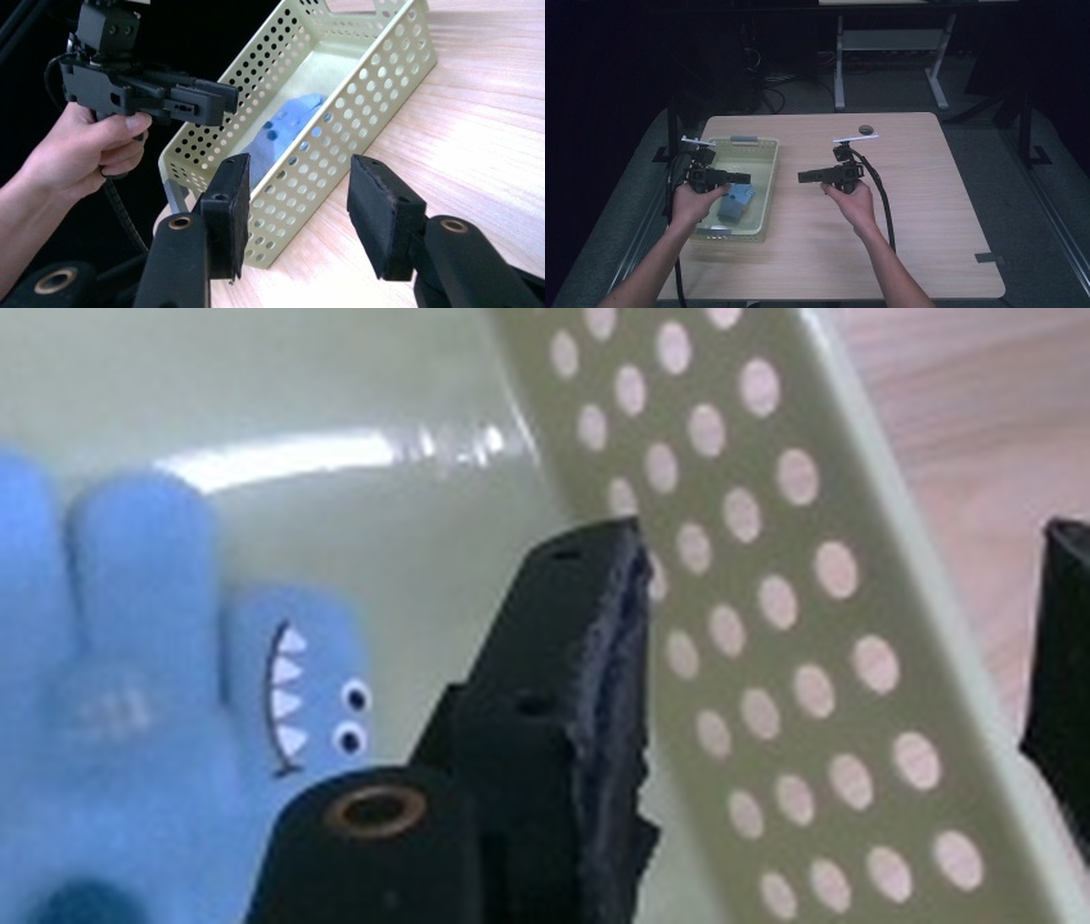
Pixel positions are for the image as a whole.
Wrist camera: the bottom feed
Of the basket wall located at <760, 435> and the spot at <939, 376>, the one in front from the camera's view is the basket wall located at <760, 435>.
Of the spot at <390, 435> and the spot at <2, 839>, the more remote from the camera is the spot at <390, 435>.
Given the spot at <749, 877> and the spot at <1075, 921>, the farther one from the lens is the spot at <749, 877>.
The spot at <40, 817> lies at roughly 17.1 centimeters from the camera.
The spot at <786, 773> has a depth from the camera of 19.5 centimeters.
